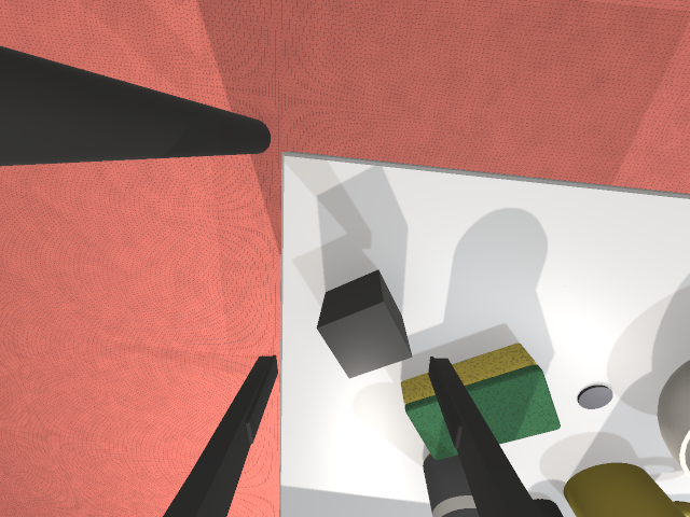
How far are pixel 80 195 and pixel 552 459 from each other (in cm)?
124.8

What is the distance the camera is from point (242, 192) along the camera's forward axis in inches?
31.96

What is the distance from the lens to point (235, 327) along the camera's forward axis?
100.8 cm

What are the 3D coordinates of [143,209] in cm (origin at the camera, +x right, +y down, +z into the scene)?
(-64.0, -15.6, 84.9)

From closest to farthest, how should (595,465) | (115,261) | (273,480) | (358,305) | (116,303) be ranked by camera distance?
(358,305) < (595,465) < (115,261) < (116,303) < (273,480)

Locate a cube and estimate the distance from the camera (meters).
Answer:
[363, 325], 0.150 meters

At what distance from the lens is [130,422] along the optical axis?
4.103 feet

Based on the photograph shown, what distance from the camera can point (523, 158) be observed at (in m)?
0.736

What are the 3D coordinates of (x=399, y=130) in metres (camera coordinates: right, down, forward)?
(0.148, -0.347, 0.726)

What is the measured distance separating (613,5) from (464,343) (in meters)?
0.918

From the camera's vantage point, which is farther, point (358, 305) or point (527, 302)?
point (527, 302)

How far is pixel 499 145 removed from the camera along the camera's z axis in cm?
72.7

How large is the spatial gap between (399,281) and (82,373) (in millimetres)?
1579

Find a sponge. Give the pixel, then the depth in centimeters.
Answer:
[495, 393], 18.2 centimeters

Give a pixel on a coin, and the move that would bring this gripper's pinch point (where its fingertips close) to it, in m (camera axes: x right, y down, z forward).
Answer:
[594, 396], offset (0.194, 0.059, 0.083)

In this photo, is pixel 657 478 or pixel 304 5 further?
pixel 304 5

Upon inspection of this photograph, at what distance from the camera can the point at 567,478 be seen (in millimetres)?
254

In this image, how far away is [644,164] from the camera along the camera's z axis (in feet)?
2.379

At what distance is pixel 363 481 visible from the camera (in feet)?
0.895

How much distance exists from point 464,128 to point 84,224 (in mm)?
1212
